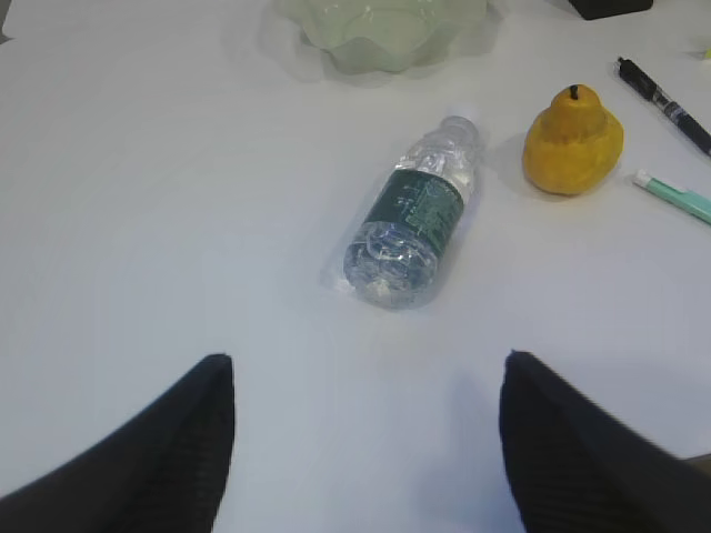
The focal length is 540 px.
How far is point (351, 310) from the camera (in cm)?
38.2
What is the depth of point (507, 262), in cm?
39.6
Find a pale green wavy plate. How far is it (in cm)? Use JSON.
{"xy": [378, 27], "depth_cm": 58.3}
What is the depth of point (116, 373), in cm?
36.7
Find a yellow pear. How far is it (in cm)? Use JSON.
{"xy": [572, 143], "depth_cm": 38.6}
